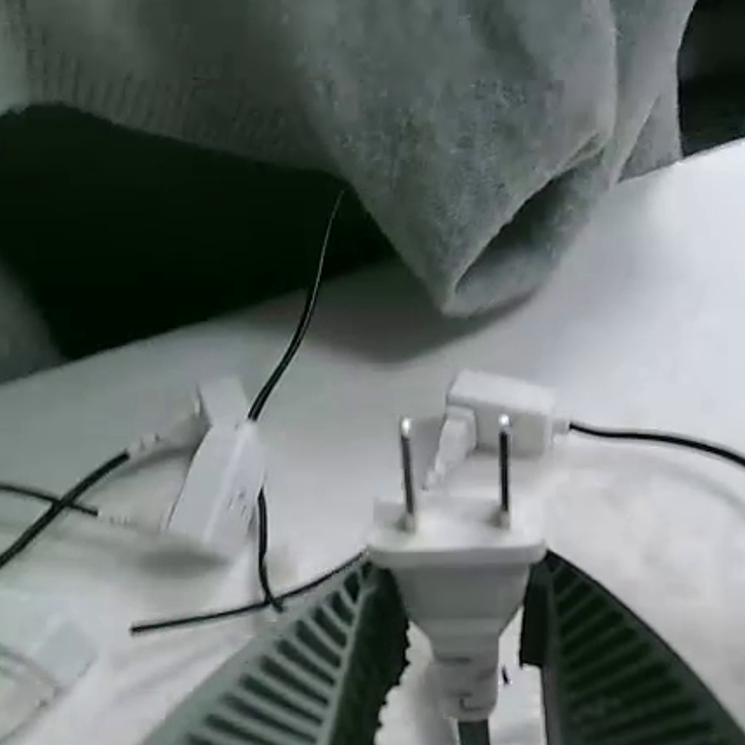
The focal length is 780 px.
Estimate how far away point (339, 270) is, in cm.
44.7
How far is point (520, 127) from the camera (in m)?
0.355
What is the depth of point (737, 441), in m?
0.328
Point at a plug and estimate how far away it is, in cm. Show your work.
Pixel: (461, 553)
Edge pixels: (371, 532), (527, 581)
Apparent span = sqrt((527 - 371)**2 + (581 - 532)**2) = 164 px
Actual span ~ 2.5 cm
Depth = focal length * actual span / apparent span = 780 * 2.5 / 164 = 11.9 cm
